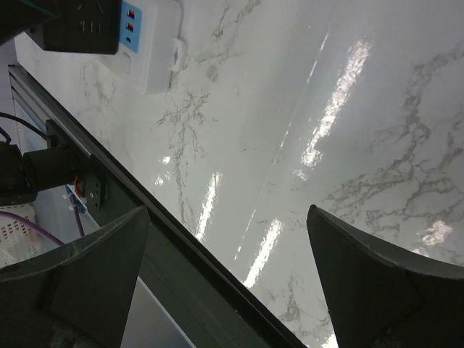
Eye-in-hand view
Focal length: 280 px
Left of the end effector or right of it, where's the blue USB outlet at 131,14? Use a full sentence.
To line up with the blue USB outlet at 131,14, the gripper must shift left.

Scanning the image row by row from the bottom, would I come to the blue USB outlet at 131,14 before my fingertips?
No.

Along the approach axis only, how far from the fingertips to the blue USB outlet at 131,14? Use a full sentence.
Depth-wise, along the approach, the blue USB outlet at 131,14 lies in front of the fingers by 17.3 cm.

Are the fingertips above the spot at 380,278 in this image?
Yes.

